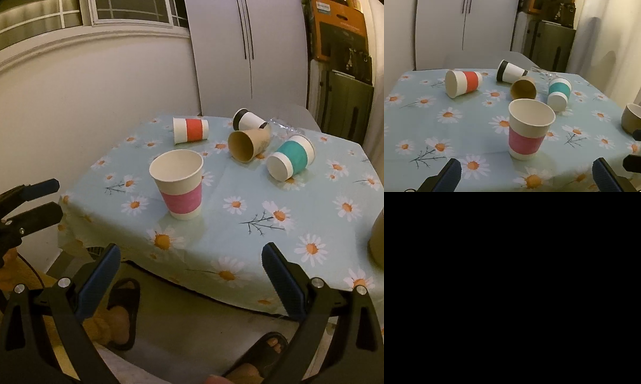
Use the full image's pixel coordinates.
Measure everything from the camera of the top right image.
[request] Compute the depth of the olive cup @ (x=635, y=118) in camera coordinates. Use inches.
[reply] 15.3 in
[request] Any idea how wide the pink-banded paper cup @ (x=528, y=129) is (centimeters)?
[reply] 6.1 cm
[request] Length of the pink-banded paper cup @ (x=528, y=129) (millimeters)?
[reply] 98 mm
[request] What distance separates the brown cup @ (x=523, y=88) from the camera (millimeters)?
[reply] 442 mm
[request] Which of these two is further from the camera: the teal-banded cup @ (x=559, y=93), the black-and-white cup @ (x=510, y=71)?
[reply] the black-and-white cup
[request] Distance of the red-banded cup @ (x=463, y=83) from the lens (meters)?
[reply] 0.392 m
